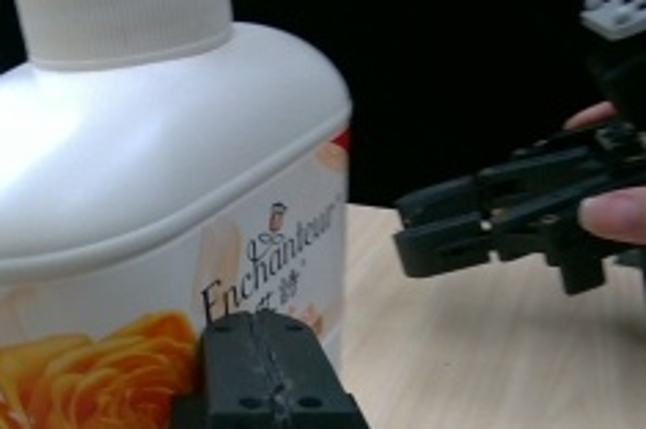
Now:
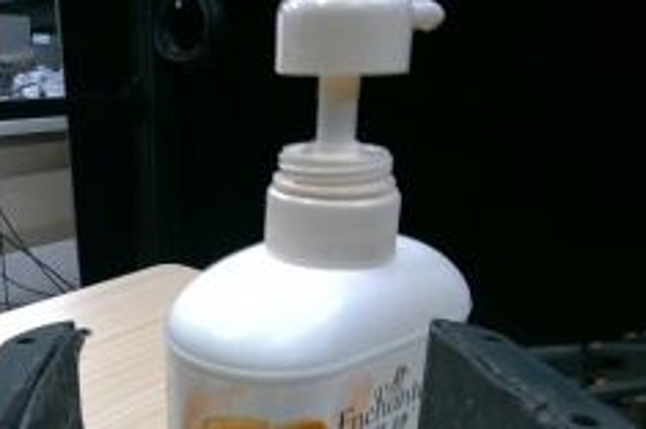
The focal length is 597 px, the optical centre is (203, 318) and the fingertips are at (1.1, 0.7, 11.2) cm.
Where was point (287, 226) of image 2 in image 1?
[49, 9]
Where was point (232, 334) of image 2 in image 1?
out of view
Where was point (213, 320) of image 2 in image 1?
out of view
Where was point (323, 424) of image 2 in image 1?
[178, 316]
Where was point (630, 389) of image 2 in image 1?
[534, 211]
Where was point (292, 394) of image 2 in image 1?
[114, 279]
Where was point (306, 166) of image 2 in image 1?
out of view
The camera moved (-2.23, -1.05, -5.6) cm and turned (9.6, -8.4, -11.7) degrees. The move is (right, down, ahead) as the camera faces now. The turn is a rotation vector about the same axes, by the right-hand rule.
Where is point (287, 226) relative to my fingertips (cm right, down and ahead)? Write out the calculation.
In image 1: (49, 9)
Lens distortion: small
Without the rotation = (49, 9) rotated by (-9.6, 8.4, 11.7) degrees = (196, 117)
Shift in y = 117 - 226 = -109 px
Pixels from centre = 117 - 318 = -201 px
Depth = (focal length * move down - pixels from centre * move ahead) / shift = (597 * (-1.05) - (-201) * (-5.6)) / (-109) = (-626.85 - 1125.6) / (-109) = -1752.45 / (-109) = 16.1 cm
Right of the camera = (x - centre x) * depth / focal length = (287 - 203) * 16.1 / 597 = 2.3 cm
Down from the camera = (y - centre y) * depth / focal length = (226 - 318) * 16.1 / 597 = -2.5 cm
Offset = (right, down, depth) - fingertips = (2.3, -2.5, 16.1) - (1.1, 0.7, 11.2) = (1.2, -3.2, 4.9) cm
Is that point where the fingertips would close? no
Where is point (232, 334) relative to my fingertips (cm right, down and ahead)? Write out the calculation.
In image 1: out of view, so can't triangulate
Depth by eye: about 14.6 cm
Right of the camera = (x - centre x) * depth / focal length = (232 - 203) * 14.6 / 597 = 0.7 cm
Down from the camera = (y - centre y) * depth / focal length = (334 - 318) * 14.6 / 597 = 0.4 cm
Offset = (right, down, depth) - fingertips = (0.7, 0.4, 14.6) - (1.1, 0.7, 11.2) = (-0.4, -0.3, 3.4) cm
Is that point where the fingertips would close? no
